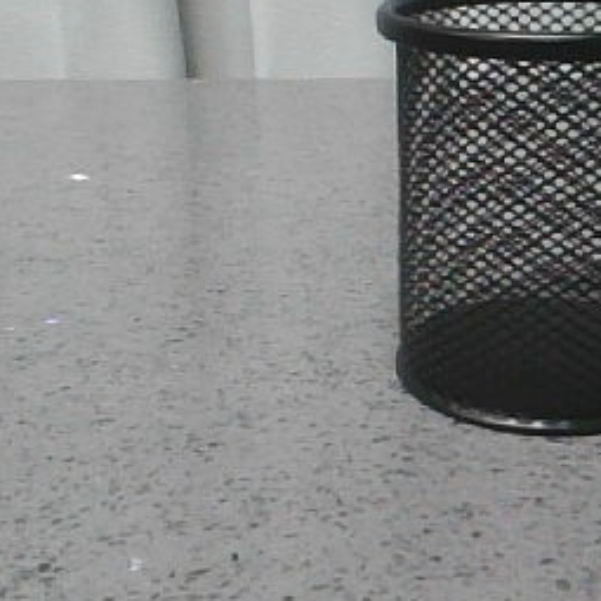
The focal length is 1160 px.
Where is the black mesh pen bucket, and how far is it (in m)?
(555, 203), 0.259 m
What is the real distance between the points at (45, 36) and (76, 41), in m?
0.050
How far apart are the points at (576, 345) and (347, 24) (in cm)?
44.0
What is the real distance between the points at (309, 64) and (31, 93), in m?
0.178
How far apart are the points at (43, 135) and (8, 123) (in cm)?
2.2
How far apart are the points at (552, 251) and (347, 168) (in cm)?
44.5
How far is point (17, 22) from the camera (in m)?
0.699
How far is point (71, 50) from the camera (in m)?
0.669
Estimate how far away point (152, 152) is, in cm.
68.5
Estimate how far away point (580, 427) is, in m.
0.279
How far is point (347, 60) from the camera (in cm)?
67.2
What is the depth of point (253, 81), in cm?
71.1
